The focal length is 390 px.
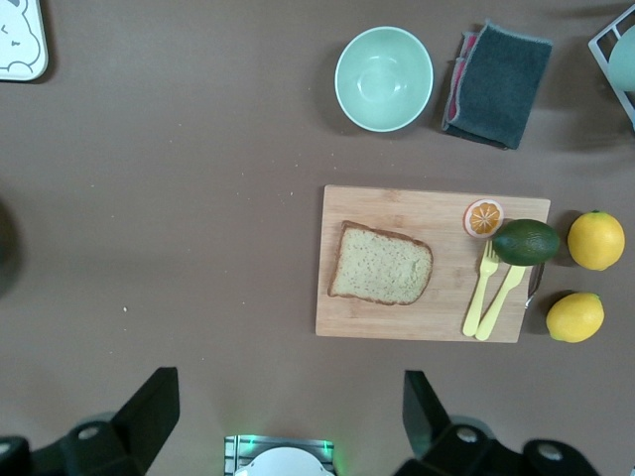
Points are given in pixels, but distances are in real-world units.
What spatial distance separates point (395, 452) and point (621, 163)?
0.599 metres

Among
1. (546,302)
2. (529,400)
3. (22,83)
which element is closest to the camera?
(22,83)

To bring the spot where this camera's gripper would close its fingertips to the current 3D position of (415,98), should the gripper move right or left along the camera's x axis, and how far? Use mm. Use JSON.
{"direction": "right", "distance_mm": 131}

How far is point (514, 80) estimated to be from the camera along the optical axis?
0.499 meters

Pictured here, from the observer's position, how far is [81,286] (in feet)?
1.942

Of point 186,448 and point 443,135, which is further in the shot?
point 186,448

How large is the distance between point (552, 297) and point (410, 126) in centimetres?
35.9

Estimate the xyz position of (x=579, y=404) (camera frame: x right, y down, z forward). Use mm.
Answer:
(457, 289, 669)

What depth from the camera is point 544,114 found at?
52.7 cm

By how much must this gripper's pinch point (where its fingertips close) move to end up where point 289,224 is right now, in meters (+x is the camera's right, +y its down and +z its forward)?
(-0.034, -0.082, 0.404)

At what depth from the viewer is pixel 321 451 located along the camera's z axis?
0.692 metres

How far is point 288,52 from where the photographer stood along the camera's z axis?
50.1 cm

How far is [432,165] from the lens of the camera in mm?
546

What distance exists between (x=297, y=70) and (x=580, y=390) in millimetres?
703

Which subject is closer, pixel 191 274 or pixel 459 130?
pixel 459 130

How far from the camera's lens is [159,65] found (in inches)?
19.79

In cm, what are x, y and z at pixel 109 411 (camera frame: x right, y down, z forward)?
(-36.4, 29.7, 65.9)

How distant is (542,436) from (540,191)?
454mm

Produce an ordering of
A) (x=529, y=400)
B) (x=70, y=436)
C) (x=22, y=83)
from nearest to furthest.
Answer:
(x=70, y=436)
(x=22, y=83)
(x=529, y=400)

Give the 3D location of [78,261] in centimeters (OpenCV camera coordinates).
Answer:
(-36.7, 3.3, 58.0)

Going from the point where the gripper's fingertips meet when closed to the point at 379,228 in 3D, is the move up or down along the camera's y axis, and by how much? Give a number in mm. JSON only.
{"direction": "up", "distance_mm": 76}

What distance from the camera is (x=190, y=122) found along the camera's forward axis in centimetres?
52.4

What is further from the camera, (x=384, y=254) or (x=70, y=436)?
(x=384, y=254)

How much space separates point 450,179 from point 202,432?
0.598 metres

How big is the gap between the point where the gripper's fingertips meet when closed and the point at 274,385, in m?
0.524

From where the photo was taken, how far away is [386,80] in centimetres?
49.9

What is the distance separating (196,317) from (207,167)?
0.240 m
